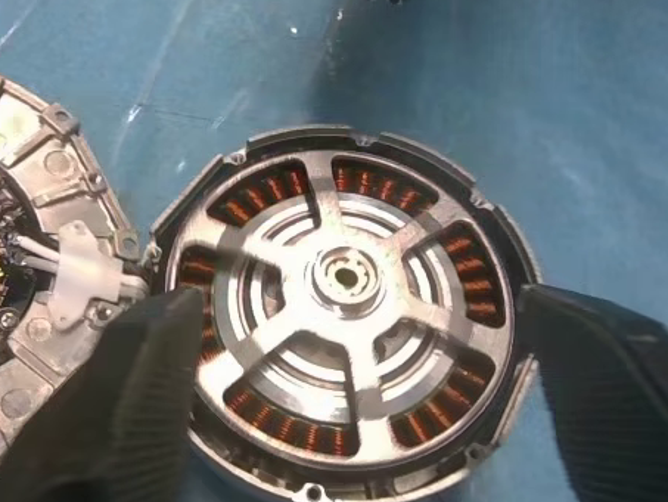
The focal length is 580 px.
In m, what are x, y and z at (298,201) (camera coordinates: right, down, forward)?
(-0.009, -0.012, 0.147)

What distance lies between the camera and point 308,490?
0.374 ft

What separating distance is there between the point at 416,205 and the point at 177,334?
0.081 metres

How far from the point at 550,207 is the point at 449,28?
0.085 metres

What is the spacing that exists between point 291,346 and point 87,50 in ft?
0.471

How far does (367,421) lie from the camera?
12.4cm

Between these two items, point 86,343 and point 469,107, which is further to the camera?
point 469,107

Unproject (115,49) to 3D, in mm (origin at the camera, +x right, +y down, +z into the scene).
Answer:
(-79, -73, 205)

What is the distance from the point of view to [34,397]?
4.33 inches

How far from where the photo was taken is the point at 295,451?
11.8 cm

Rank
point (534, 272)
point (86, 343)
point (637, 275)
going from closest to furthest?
point (86, 343) → point (534, 272) → point (637, 275)

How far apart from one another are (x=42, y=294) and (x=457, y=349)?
9.2 centimetres

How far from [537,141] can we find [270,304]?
12.0 centimetres

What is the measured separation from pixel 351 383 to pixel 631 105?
0.159m

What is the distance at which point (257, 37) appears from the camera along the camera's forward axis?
8.46 inches

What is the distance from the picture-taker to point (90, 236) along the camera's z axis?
0.412 ft

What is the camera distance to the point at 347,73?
21.0 cm

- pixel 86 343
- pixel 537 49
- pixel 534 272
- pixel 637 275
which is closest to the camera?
pixel 86 343

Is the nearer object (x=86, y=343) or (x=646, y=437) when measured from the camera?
(x=646, y=437)

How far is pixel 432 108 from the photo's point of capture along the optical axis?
0.206 metres

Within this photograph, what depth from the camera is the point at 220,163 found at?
0.477 ft

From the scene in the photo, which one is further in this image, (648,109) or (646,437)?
(648,109)

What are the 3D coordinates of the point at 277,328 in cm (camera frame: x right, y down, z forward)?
(-1.3, 1.7, 12.9)
